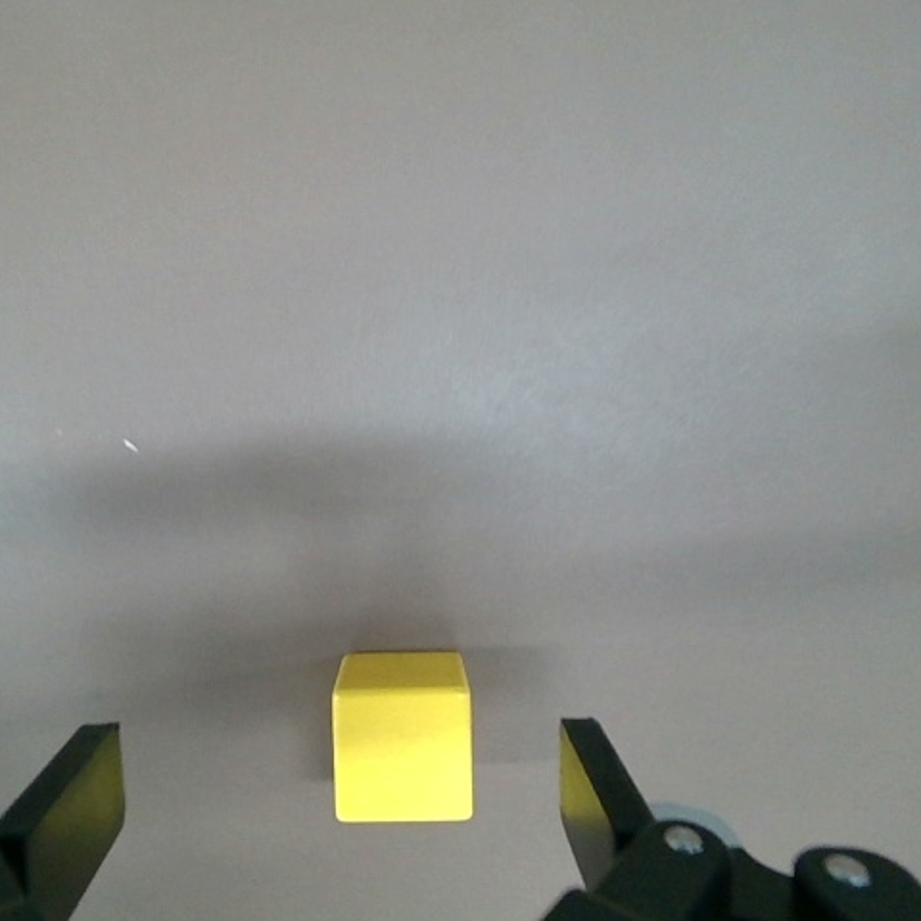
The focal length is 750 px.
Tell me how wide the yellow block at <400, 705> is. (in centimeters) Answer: 4.7
